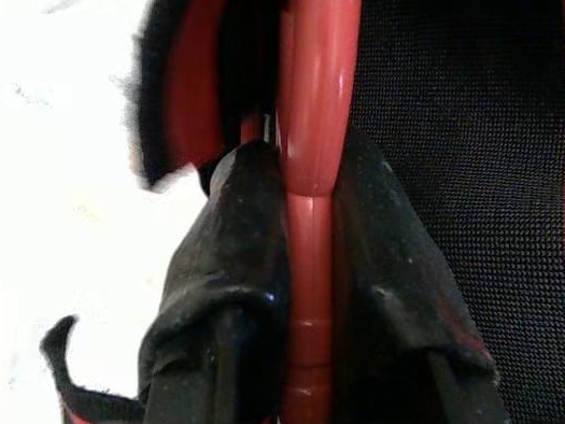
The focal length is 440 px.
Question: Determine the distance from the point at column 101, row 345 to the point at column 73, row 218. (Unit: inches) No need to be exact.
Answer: 7 inches.

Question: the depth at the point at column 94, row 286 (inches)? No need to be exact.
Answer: 24 inches.

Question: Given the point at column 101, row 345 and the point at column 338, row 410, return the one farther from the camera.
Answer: The point at column 101, row 345.

